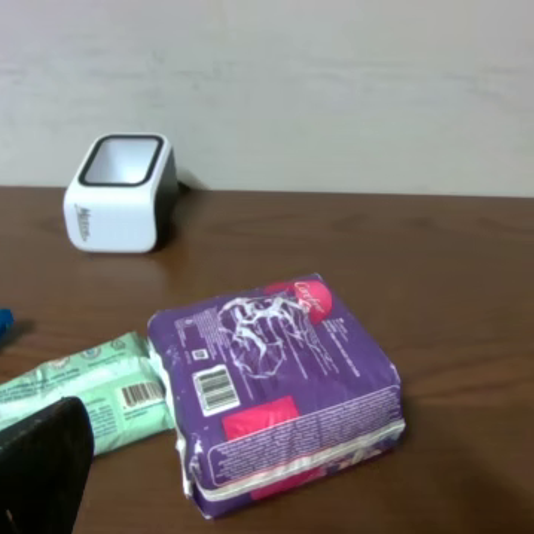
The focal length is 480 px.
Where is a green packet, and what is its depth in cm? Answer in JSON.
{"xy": [109, 374], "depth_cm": 28.5}
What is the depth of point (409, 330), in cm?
37.6
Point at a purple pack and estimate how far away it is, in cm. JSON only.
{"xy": [283, 385], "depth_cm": 24.1}
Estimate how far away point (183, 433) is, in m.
0.229
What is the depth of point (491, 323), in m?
0.383
